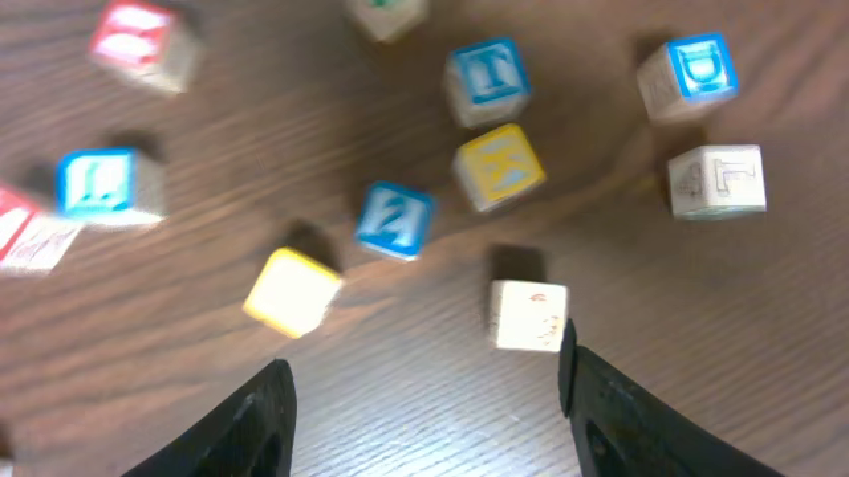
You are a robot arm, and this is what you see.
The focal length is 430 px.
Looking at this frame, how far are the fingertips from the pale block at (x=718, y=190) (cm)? About 19.2 centimetres
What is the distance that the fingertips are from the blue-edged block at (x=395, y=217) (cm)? About 11.3 centimetres
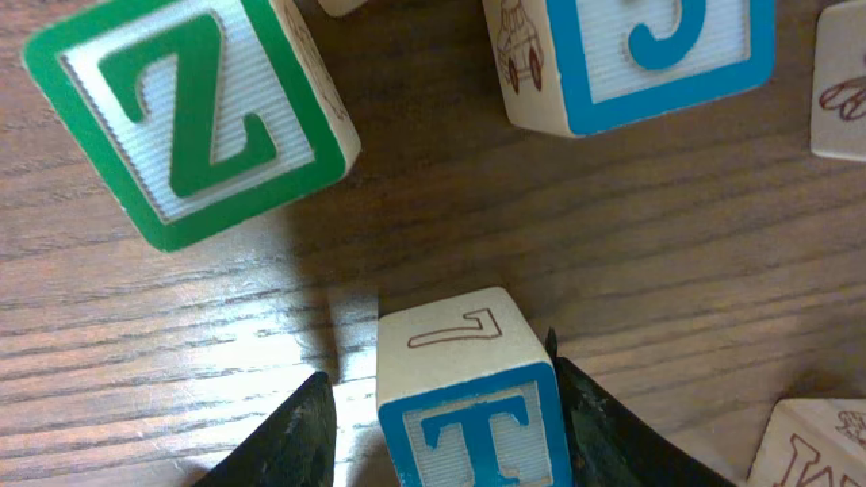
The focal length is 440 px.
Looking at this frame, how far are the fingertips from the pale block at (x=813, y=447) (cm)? About 9.6 centimetres
